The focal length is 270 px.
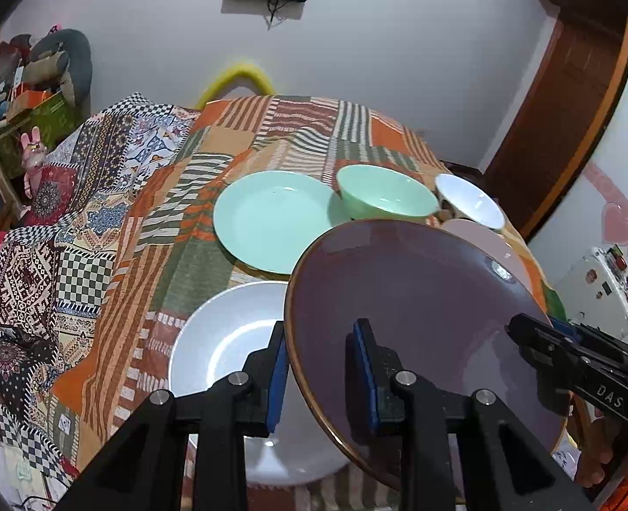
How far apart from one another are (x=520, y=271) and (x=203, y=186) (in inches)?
19.62

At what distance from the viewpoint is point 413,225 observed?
189 millimetres

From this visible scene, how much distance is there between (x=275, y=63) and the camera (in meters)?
1.16

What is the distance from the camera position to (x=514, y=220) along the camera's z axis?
1.72m

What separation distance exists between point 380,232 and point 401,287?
0.136 ft

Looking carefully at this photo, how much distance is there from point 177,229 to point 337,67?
1.41 m

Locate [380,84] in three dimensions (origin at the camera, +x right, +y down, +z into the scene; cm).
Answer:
(40.1, -106.0, 137.0)

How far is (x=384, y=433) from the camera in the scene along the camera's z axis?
2.60 inches

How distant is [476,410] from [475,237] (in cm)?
33.8

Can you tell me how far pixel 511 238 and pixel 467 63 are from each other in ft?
5.57

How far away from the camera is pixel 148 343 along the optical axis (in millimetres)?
226

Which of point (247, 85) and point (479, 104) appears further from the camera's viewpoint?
point (479, 104)

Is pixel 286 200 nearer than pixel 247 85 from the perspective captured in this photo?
Yes

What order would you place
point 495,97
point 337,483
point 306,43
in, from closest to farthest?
point 337,483, point 306,43, point 495,97

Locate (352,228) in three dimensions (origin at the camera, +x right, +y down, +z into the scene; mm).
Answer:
(25, -18, 171)

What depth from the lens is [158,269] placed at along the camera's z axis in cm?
30.3

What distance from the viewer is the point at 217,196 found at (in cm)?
36.3

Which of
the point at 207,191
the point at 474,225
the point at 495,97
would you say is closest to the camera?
the point at 474,225

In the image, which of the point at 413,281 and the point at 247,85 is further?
the point at 247,85

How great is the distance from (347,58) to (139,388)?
1.65 m

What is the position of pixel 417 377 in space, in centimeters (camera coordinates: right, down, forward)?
(3.4, 4.0, 7.7)

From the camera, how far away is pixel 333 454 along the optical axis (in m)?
0.18

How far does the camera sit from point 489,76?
1.35 m
